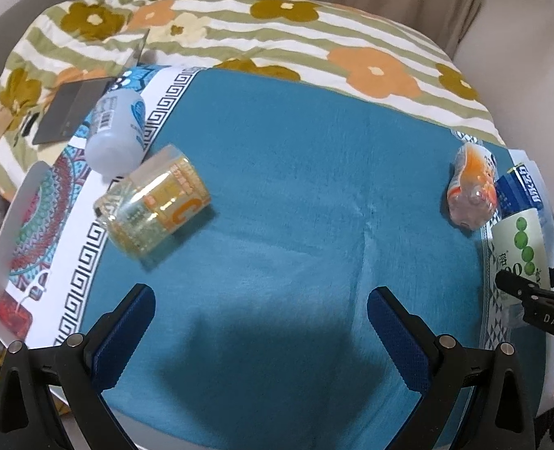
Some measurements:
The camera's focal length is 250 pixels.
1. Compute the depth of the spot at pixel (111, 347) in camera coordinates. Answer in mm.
64 millimetres
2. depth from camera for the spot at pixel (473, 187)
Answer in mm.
191 millimetres
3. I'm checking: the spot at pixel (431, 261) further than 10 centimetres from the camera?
yes
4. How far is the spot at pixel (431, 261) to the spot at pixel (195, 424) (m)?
0.256 metres
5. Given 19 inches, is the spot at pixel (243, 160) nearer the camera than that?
yes
